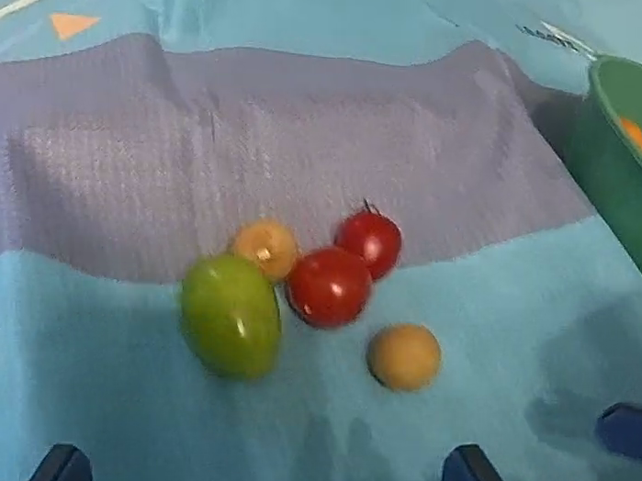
[request] Would you say the green fruit is wider than 0.053 m?
(1) No
(2) Yes
[reply] 1
[request] Estimate the distance between the camera and the green fruit.
(1) 0.114 m
(2) 0.183 m
[reply] 2
